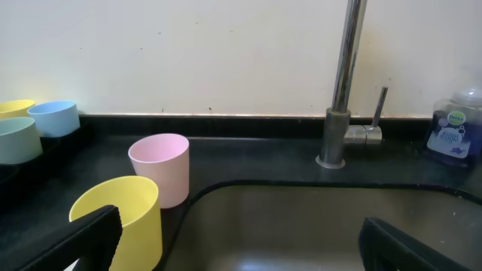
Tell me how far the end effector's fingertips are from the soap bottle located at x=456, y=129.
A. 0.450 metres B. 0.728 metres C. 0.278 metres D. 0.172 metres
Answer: A. 0.450 metres
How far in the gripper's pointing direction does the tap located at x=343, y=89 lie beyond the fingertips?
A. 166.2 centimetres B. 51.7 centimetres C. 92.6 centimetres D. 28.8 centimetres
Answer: D. 28.8 centimetres
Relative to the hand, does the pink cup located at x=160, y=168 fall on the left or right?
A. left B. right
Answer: A. left
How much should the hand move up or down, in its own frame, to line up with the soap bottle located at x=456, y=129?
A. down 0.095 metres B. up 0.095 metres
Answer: A. down 0.095 metres
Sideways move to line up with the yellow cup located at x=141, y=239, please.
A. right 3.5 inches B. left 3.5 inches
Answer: B. left 3.5 inches
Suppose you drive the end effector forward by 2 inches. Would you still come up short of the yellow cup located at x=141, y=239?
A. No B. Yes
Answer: B. Yes
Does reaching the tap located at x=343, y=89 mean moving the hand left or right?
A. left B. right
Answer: B. right
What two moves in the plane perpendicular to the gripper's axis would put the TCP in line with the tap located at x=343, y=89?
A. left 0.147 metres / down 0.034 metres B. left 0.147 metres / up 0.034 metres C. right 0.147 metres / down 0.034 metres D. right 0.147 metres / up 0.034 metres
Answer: C. right 0.147 metres / down 0.034 metres
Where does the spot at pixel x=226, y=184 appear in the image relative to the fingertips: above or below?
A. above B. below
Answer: A. above
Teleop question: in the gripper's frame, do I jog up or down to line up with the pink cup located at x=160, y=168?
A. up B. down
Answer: B. down
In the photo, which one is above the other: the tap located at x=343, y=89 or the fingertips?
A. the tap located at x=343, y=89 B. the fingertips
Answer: A. the tap located at x=343, y=89
